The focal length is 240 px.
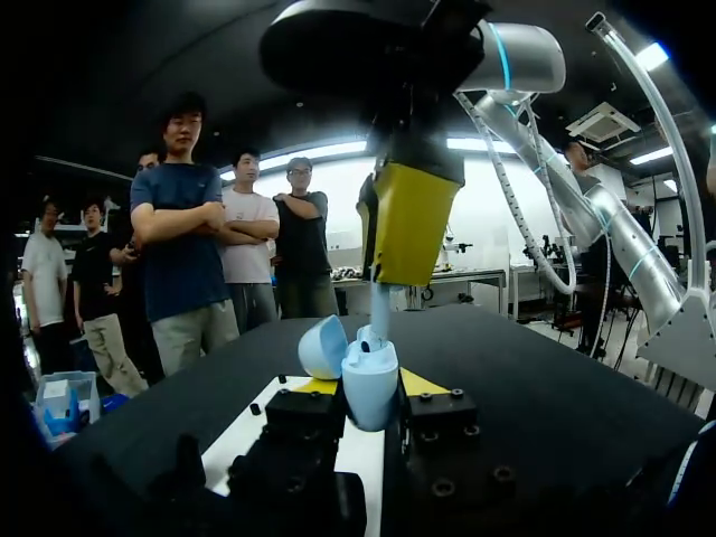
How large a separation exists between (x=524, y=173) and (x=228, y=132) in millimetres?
4781

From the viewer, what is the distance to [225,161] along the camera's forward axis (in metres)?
2.90

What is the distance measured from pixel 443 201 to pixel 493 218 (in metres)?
3.41

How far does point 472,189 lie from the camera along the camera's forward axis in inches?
115.71

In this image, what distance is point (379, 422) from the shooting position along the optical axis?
0.09 meters

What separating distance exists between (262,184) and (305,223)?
100.07 inches

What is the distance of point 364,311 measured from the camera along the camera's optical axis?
3.21 m

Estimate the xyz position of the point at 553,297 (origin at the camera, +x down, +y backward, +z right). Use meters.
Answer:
(0.249, -2.979, 2.858)

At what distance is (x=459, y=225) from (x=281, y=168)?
2.74 metres

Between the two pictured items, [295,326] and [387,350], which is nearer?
[387,350]

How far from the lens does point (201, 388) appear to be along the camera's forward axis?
0.26m

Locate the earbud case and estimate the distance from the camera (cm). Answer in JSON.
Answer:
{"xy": [369, 376], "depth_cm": 8.6}

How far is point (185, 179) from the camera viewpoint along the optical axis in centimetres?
58.7

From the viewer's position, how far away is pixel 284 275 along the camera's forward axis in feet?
4.83

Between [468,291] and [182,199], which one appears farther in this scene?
[468,291]

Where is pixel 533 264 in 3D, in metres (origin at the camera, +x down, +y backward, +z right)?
(-0.234, -2.739, 2.202)

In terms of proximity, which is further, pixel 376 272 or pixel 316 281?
pixel 316 281

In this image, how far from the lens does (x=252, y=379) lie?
310mm
